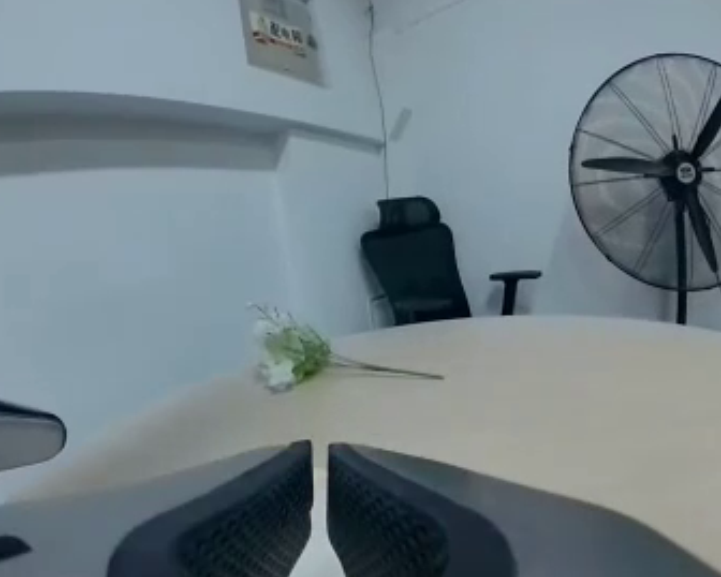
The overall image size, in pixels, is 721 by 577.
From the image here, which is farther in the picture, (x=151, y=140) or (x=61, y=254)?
(x=151, y=140)

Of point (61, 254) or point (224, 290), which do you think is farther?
point (224, 290)

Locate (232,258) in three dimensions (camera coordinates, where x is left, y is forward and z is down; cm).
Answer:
(46.4, 111.7, -11.0)

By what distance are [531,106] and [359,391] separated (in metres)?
1.533

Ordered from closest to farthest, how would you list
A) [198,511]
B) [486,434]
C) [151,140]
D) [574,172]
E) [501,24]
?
[198,511]
[486,434]
[151,140]
[574,172]
[501,24]

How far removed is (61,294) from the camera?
670 mm

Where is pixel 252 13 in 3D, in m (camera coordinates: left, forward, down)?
(0.416, 1.035, -1.134)

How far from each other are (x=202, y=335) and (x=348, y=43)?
5.303ft

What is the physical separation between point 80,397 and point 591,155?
5.972 feet

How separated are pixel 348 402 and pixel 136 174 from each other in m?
0.937

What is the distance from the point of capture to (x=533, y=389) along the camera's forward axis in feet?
1.307

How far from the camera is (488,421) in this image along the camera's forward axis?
348 mm

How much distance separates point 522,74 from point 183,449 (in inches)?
72.10

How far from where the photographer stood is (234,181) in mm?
1122

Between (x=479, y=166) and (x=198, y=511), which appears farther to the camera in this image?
(x=479, y=166)

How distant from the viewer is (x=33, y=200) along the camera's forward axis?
0.601 meters

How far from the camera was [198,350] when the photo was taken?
1.000m

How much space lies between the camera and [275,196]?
1.277 meters

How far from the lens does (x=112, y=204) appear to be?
2.565 feet

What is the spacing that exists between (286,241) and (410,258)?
59.4 centimetres

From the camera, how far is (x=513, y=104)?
1358mm

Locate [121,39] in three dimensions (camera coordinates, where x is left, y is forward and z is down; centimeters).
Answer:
(66.3, 63.1, -71.8)

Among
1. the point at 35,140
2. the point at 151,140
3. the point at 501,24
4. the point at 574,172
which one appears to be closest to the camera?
the point at 35,140
